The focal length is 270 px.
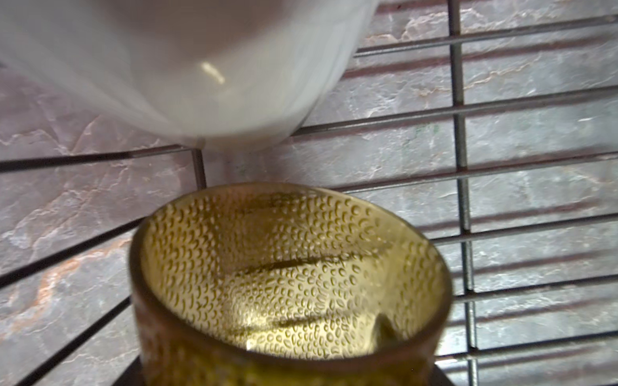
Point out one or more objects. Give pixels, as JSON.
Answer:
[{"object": "upright brown mug", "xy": [288, 293]}]

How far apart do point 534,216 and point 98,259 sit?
22.6 cm

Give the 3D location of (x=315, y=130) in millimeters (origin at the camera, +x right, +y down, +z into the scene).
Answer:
(2, -29, 131)

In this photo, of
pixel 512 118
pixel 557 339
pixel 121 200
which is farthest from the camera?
pixel 557 339

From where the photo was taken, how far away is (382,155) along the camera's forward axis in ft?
0.45

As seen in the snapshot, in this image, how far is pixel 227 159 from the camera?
0.418 feet

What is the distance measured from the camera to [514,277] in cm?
15.9

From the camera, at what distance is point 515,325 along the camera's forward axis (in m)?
0.16

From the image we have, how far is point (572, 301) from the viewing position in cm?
16.6

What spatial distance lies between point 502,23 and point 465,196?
8.0 centimetres

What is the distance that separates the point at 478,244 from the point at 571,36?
105mm

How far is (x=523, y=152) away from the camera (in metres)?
0.15

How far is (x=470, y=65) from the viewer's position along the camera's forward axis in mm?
138

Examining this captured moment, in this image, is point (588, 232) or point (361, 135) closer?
point (361, 135)

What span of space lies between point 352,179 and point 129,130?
0.366 feet

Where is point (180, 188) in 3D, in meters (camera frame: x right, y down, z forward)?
(-0.065, -0.002, 0.127)

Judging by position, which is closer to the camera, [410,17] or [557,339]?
[410,17]

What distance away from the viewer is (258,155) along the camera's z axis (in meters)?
0.13
